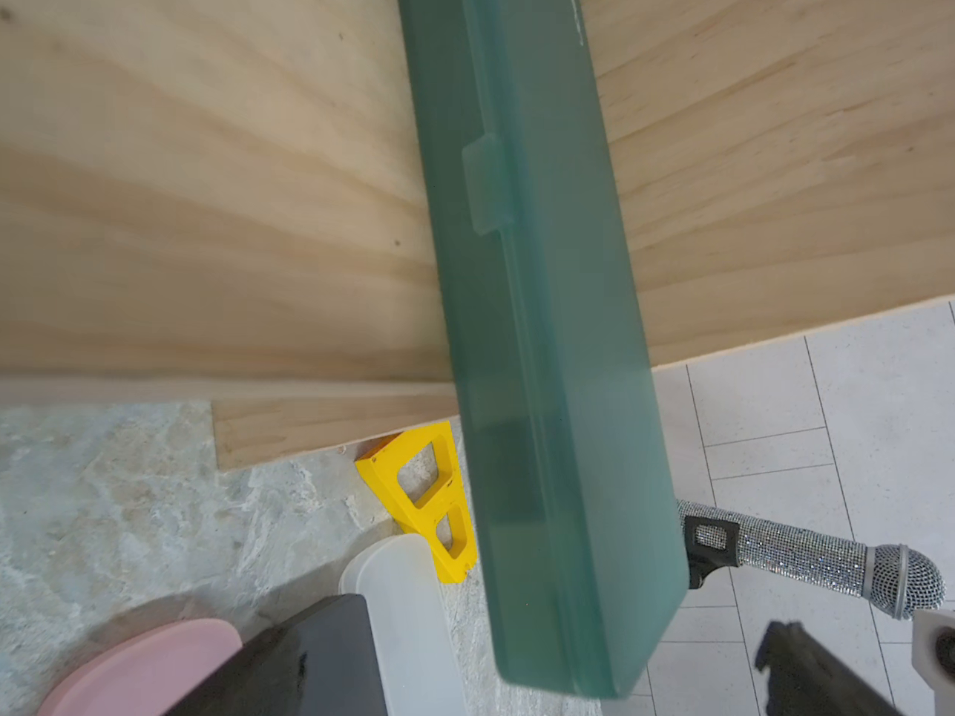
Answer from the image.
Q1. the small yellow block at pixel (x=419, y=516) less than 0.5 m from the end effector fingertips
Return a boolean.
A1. True

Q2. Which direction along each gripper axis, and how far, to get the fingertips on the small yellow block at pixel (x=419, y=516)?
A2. Left by 0.086 m, then down by 0.174 m, then forward by 0.218 m

